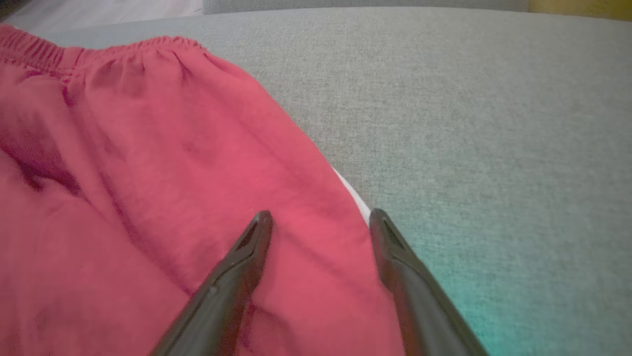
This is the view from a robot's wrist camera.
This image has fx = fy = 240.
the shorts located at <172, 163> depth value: 11.2 cm
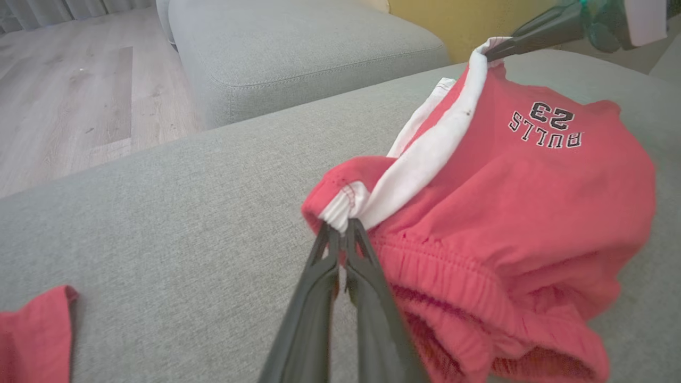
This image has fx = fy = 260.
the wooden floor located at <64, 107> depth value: 107.7 cm
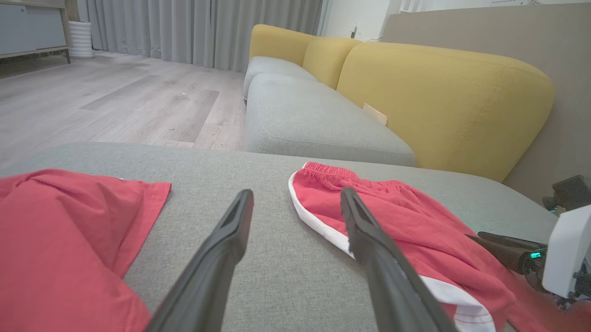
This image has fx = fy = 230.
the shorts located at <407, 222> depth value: 24.8 cm
